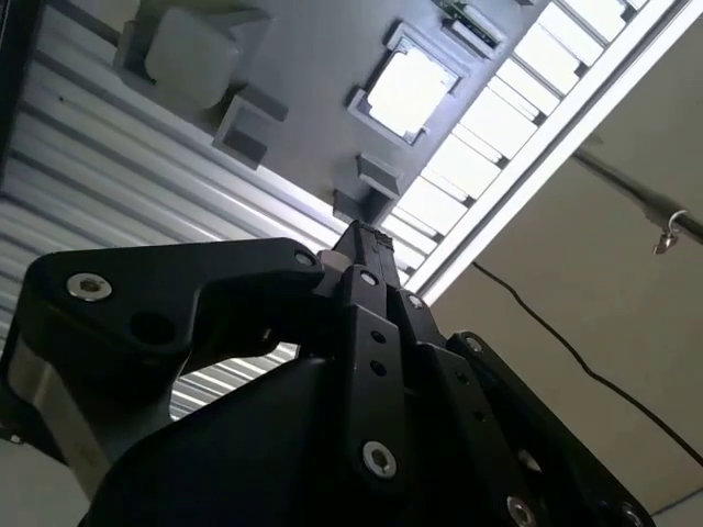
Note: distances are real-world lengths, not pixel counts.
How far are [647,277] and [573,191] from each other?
439mm

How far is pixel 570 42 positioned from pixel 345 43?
0.15 m

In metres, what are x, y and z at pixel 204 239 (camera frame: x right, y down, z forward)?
(-0.123, -0.019, 0.367)

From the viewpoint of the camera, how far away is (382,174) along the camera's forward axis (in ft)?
1.05

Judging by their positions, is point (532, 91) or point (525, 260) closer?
point (532, 91)

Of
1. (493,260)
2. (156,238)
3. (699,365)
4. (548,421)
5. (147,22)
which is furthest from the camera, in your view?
(699,365)

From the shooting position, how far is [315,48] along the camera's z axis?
0.29m

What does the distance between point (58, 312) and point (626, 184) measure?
61.2 centimetres

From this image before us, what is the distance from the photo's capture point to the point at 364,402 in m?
0.07

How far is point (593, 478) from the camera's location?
0.08 meters

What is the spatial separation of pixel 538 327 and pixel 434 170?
135.1cm

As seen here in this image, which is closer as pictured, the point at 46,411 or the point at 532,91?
the point at 46,411

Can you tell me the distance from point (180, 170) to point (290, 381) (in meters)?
0.30

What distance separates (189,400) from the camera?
46.9 cm

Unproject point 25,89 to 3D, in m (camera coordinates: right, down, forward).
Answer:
(-0.226, -0.121, 0.300)

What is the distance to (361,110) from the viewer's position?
29.7 cm

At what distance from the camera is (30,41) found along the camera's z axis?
0.891 ft

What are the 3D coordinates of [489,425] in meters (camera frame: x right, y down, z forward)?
(0.026, 0.031, 0.081)

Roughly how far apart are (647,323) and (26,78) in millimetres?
1780

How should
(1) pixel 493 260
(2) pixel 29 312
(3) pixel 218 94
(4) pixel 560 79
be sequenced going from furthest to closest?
(1) pixel 493 260
(4) pixel 560 79
(3) pixel 218 94
(2) pixel 29 312

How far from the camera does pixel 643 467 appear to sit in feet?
6.56

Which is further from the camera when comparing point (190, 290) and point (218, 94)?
point (218, 94)

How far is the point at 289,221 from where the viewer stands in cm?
36.0
